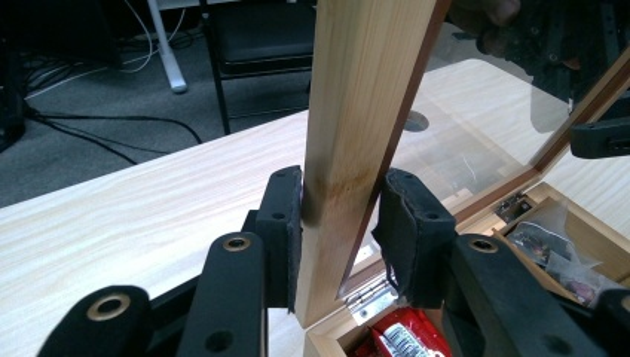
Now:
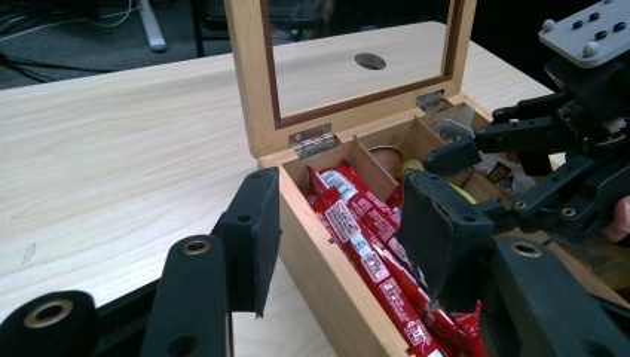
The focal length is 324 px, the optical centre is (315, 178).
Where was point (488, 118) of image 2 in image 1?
[586, 219]
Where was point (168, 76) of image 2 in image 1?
[188, 166]
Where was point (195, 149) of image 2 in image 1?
hidden
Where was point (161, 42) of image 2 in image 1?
[181, 83]
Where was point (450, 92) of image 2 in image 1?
[531, 184]
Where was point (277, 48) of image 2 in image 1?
hidden
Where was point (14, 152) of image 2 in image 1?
[17, 293]
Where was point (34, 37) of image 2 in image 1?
[64, 90]
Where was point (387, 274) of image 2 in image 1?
out of view
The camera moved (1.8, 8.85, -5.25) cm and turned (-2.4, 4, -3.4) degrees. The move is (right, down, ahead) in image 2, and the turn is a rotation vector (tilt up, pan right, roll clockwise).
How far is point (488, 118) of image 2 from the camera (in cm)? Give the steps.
Match in image 1: (586, 219)
Lens distortion: small
With the camera's turn undone = (586, 219) rotated by (2.4, -4, 3.4) degrees = (546, 218)
Disparity in y = 218 - 118 = 100 px
Pixels from centre = 218 - 178 = 40 px
Depth = (focal length · move down - pixels from centre · move ahead) / disparity = (324 · 8.85 - 40 · (-5.25)) / 100 = (2867.4 - (-210)) / 100 = 3077.4 / 100 = 30.8 cm
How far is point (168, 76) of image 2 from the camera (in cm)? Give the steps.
Match in image 1: (188, 166)
Lens distortion: small
With the camera's turn undone = (188, 166) rotated by (2.4, -4, 3.4) degrees = (162, 143)
Disparity in y = 143 - 76 = 67 px
Pixels from centre = 143 - 178 = -35 px
Depth = (focal length · move down - pixels from centre · move ahead) / disparity = (324 · 8.85 - (-35) · (-5.25)) / 67 = (2867.4 - 183.75) / 67 = 2683.65 / 67 = 40.1 cm
